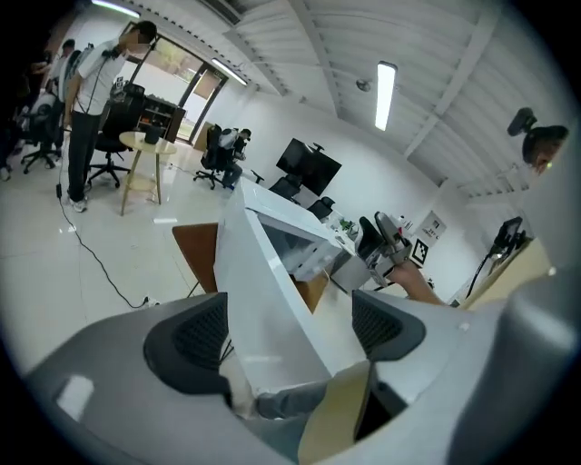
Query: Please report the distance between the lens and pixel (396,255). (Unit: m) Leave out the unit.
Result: 0.29
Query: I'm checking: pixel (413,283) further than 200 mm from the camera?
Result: Yes.
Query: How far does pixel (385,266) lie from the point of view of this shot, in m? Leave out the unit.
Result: 0.31
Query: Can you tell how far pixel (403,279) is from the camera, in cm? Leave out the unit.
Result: 30
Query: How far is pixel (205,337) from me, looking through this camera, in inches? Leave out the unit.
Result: 2
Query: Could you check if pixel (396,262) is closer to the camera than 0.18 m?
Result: No.
